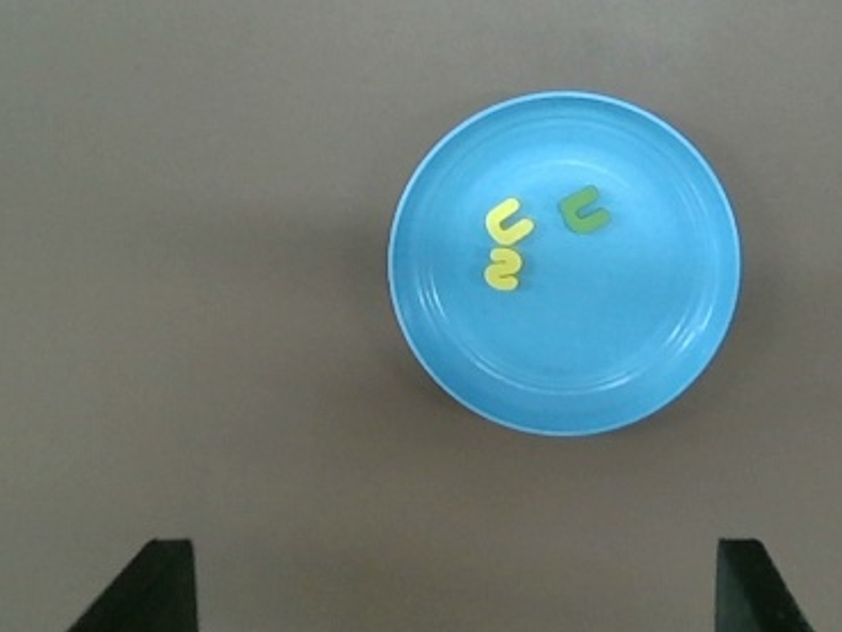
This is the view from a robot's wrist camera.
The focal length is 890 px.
> Quick check: fingertips to the blue plate at pixel (644, 350), along the approach axis, how far?
A: 54.0 centimeters B: 35.5 centimeters C: 15.3 centimeters D: 23.3 centimeters
B
> distance left right from fingers to the blue plate at pixel (644, 350)?
A: 8.7 centimeters to the left B: 8.7 centimeters to the right
B
